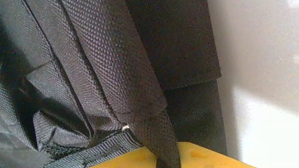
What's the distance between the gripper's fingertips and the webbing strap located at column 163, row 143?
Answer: Approximately 20 mm.
